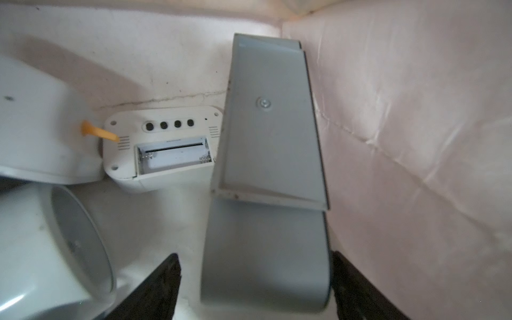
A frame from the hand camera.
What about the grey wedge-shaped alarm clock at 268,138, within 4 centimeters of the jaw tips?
No

